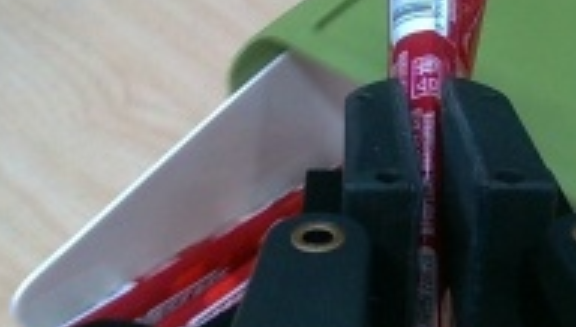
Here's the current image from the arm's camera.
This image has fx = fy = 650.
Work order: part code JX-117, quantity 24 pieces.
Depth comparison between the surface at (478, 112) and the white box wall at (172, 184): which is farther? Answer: the white box wall at (172, 184)
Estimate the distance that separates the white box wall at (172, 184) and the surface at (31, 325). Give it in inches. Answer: 2.1 in
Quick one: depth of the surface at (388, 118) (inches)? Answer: 3.6 in
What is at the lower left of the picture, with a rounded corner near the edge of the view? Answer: It is a white container, like a box or bin, with some packets inside.
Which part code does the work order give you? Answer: The part code is JX-117.
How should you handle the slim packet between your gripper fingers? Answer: Hold it with a gentle but steady grip so that it doesn't slip or get crushed.
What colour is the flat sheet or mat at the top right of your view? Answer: It is green.
